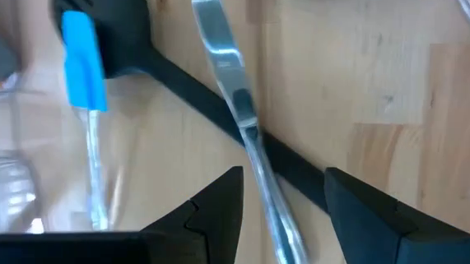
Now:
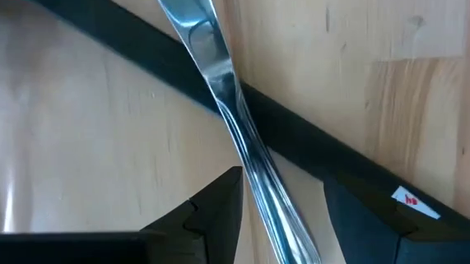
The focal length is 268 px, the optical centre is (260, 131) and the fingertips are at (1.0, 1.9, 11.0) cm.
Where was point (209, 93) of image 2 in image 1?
[240, 136]
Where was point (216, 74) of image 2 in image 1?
[246, 125]
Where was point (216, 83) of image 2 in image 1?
[245, 130]
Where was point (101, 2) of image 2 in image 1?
[188, 81]
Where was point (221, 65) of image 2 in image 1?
[251, 122]
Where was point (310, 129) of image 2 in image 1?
[308, 165]
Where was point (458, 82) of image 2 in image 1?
[418, 142]
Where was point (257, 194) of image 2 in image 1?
[268, 208]
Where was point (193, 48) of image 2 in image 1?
[233, 107]
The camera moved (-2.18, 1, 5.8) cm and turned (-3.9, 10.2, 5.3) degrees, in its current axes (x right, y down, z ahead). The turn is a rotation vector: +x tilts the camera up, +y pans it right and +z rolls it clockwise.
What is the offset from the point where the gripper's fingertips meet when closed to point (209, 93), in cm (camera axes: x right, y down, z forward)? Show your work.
Same point in image 1: (240, 136)
Lens distortion: small
With the camera's turn undone = (240, 136) rotated by (3.9, -10.2, -5.3) degrees = (191, 122)
Parallax in y = 122 - 93 = 29 px
Pixels from centre = 122 - 131 = -9 px
Depth = (focal length * move down - pixels from centre * move ahead) / parallax = (268 * 1 - (-9) * 5.8) / 29 = (268 - (-52.2)) / 29 = 320.2 / 29 = 11.0 cm
Right of the camera = (x - centre x) * depth / focal length = (209 - 260) * 11.0 / 268 = -2.1 cm
Down from the camera = (y - centre y) * depth / focal length = (93 - 131) * 11.0 / 268 = -1.6 cm
Offset = (right, down, depth) - fingertips = (-2.1, -1.6, 11.0) - (1.0, 1.9, 11.0) = (-3.1, -3.5, 0.0) cm
Is that point where the fingertips would close? no
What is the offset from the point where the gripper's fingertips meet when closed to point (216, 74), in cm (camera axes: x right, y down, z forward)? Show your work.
Same point in image 1: (246, 125)
Lens distortion: small
With the camera's turn undone = (246, 125) rotated by (3.9, -10.2, -5.3) degrees = (196, 110)
Parallax in y = 110 - 74 = 36 px
Pixels from centre = 110 - 131 = -21 px
Depth = (focal length * move down - pixels from centre * move ahead) / parallax = (268 * 1 - (-21) * 5.8) / 36 = (268 - (-121.8)) / 36 = 389.8 / 36 = 10.8 cm
Right of the camera = (x - centre x) * depth / focal length = (216 - 260) * 10.8 / 268 = -1.8 cm
Down from the camera = (y - centre y) * depth / focal length = (74 - 131) * 10.8 / 268 = -2.3 cm
Offset = (right, down, depth) - fingertips = (-1.8, -2.3, 10.8) - (1.0, 1.9, 11.0) = (-2.8, -4.2, -0.2) cm
Is that point where the fingertips would close? no
